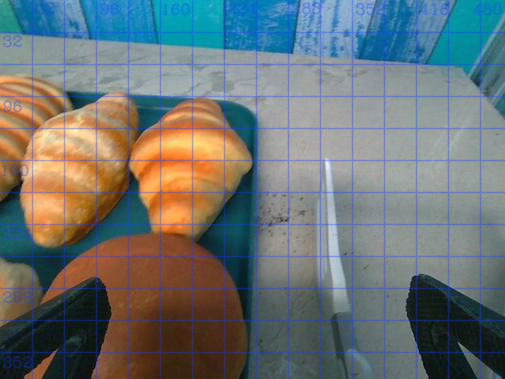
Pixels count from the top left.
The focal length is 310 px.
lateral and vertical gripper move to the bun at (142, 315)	Left 1.7 inches, then down 0.9 inches.
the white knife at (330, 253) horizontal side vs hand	Right.
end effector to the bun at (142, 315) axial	0.4 inches.
